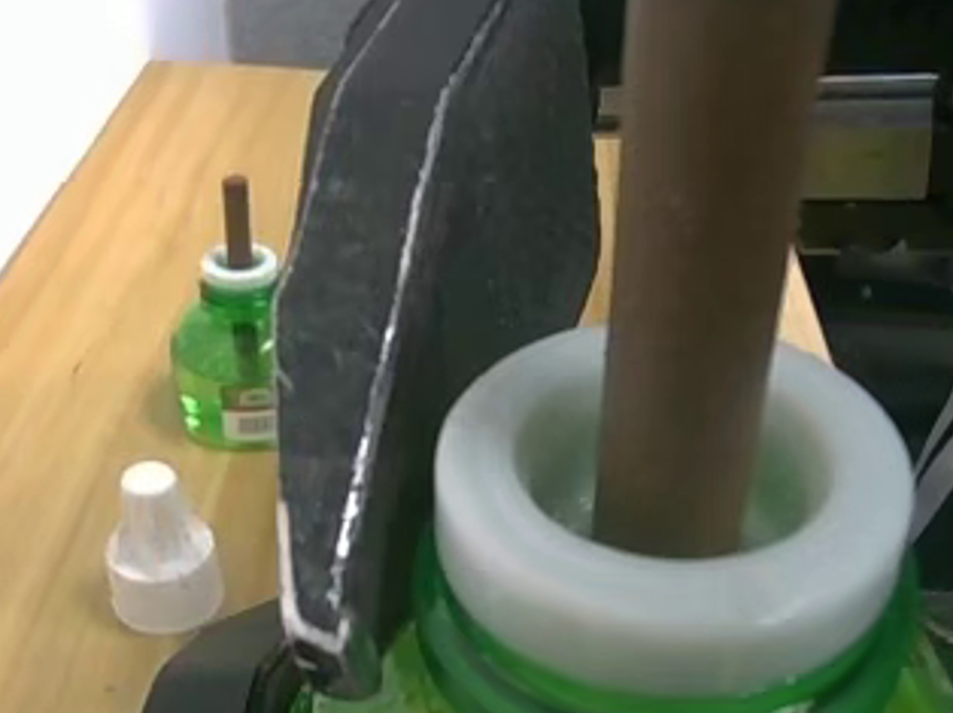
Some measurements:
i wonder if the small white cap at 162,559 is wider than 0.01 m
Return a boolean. true
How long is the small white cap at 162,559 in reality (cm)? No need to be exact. Looks like 4 cm.
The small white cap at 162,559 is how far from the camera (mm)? That's 264 mm.
